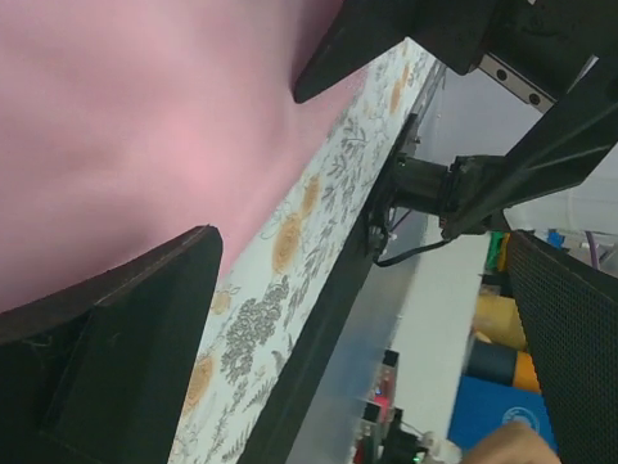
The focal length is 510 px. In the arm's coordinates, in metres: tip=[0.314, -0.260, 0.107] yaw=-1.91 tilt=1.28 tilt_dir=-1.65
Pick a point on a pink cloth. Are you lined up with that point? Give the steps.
Pink cloth: pixel (149, 0)
Going straight down, the gripper lands at: (157, 191)
Error right in the picture ≈ 0.015 m
Error up in the picture ≈ 0.059 m
Picture right, in the arm's axes = (cos(yaw), sin(yaw)) = (cos(-1.91), sin(-1.91)) = (-0.333, -0.943)
Picture up, in the arm's axes = (-sin(yaw), cos(yaw)) = (0.943, -0.333)
Move = error right × picture right + error up × picture up = 0.015 × (-0.333, -0.943) + 0.059 × (0.943, -0.333) = (0.051, -0.034) m
Target = tip + move = (0.314, -0.260) + (0.051, -0.034) = (0.365, -0.294) m
Distance to move = √(0.051² + (-0.034)²) = 0.061 m
Lined up (within 0.02 m)? 0.061 ≥ 0.02, so no
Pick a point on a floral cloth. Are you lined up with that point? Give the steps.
Floral cloth: pixel (261, 306)
Going straight down, the gripper lands at: (157, 191)
Error right in the picture ≈ 0.077 m
Error up in the picture ≈ -0.155 m
Picture right, in the arm's axes = (cos(yaw), sin(yaw)) = (cos(-1.91), sin(-1.91)) = (-0.333, -0.943)
Picture up, in the arm's axes = (-sin(yaw), cos(yaw)) = (0.943, -0.333)
Move = error right × picture right + error up × picture up = 0.077 × (-0.333, -0.943) + (-0.155) × (0.943, -0.333) = (-0.172, -0.021) m
Target = tip + move = (0.314, -0.260) + (-0.172, -0.021) = (0.142, -0.281) m
Distance to move = √((-0.172)² + (-0.021)²) = 0.173 m
Lined up (within 0.02 m)? 0.173 ≥ 0.02, so no
